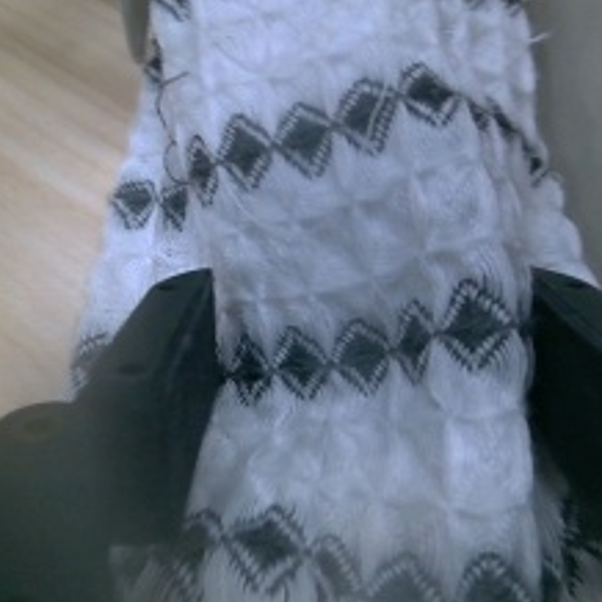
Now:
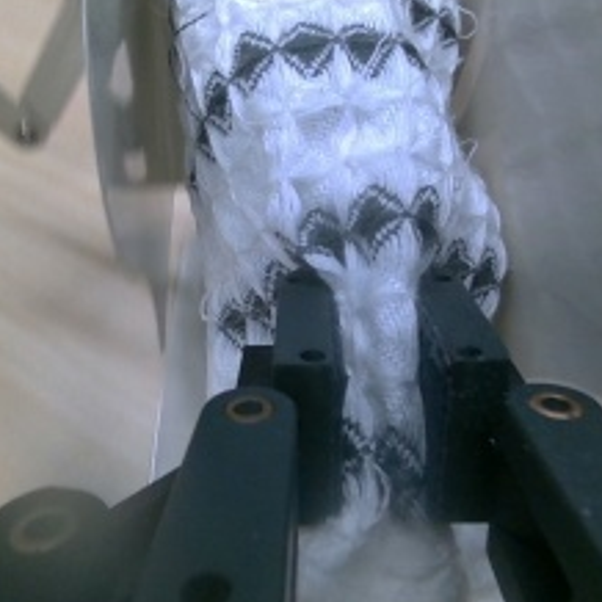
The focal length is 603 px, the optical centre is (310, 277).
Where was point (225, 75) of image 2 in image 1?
moved
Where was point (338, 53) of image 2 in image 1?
moved
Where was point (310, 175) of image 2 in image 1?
moved
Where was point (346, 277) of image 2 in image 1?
moved
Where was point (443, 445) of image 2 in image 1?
on the gripper
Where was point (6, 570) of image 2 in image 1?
on the gripper
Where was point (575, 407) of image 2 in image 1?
on the gripper
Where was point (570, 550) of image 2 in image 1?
on the gripper
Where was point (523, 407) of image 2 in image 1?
on the gripper
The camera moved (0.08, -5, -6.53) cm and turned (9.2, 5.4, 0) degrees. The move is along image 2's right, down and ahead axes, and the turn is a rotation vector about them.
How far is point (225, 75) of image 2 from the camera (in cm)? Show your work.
Same point in image 1: it moved, so can't triangulate
Depth ≈ 9.9 cm
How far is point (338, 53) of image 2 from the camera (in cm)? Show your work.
Same point in image 1: it moved, so can't triangulate
Depth ≈ 9.7 cm
